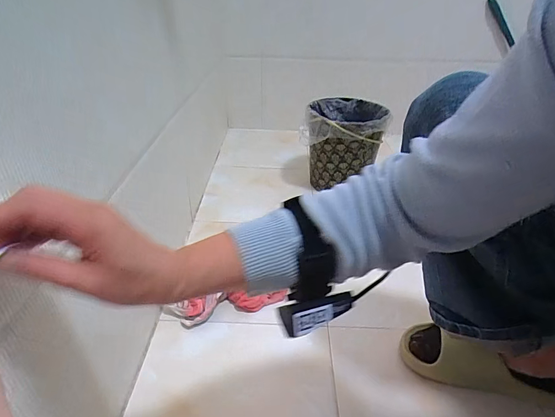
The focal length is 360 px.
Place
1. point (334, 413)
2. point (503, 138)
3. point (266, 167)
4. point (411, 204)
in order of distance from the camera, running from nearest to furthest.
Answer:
point (503, 138) → point (411, 204) → point (334, 413) → point (266, 167)

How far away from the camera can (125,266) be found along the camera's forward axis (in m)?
0.25

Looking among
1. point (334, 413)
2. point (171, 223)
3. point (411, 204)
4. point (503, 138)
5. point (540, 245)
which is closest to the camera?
point (503, 138)

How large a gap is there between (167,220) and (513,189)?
2.450 ft

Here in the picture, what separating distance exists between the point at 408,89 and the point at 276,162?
83.7 cm

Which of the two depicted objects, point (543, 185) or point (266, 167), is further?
point (266, 167)

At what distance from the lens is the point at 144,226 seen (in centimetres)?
82.8

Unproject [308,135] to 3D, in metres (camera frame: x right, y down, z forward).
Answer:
(0.083, -0.200, 0.986)

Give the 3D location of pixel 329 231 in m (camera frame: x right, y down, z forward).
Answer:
(0.045, 0.020, 0.317)

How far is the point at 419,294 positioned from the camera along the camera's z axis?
2.364 ft

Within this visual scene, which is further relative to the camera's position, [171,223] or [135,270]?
[171,223]

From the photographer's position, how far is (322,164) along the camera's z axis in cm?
100.8

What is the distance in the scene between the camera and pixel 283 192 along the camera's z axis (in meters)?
1.08

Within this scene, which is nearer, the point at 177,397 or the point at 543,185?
the point at 543,185

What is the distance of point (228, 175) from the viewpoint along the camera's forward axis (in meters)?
1.13

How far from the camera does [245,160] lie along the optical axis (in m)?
1.23

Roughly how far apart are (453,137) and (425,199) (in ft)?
0.18

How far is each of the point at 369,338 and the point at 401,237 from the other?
1.303 feet

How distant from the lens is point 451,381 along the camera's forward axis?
1.852 feet

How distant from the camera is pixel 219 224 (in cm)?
92.7

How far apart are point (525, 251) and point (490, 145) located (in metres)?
0.23

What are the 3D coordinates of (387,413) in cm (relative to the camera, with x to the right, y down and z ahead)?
(15.8, 29.4, 52.2)

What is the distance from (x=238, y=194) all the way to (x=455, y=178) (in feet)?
2.73
